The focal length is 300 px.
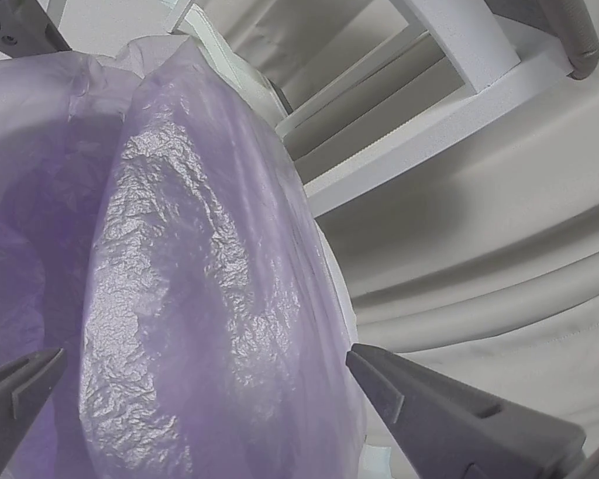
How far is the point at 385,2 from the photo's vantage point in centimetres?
49.1

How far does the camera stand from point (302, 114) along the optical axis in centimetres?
60.2

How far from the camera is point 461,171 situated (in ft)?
1.44

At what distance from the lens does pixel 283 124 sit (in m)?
0.63

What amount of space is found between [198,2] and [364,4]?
0.40 meters

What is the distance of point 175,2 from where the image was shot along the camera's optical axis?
1.860 feet

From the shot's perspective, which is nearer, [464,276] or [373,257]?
[464,276]

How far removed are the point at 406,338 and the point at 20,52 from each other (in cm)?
50.6

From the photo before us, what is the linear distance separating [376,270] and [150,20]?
25.69 inches

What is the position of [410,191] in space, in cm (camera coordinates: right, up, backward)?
(17.9, 7.2, -48.5)

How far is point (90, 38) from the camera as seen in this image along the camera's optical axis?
14.06 inches

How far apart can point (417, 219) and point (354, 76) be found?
0.28m

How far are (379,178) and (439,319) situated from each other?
0.26 metres

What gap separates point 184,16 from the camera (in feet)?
1.60

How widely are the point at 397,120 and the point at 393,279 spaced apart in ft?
0.73

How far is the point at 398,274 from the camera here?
1.471ft

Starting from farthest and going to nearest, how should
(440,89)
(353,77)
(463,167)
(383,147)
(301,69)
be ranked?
(301,69), (353,77), (463,167), (440,89), (383,147)

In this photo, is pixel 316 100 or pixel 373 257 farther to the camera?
pixel 316 100

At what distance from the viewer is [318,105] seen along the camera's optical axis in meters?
0.58

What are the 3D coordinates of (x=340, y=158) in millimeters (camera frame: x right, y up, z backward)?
(67, 125, -475)

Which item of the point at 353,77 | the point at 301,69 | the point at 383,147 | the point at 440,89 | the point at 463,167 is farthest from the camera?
the point at 301,69

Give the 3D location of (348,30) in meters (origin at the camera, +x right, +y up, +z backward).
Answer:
(0.124, 0.415, -0.548)

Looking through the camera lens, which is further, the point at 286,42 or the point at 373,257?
the point at 286,42
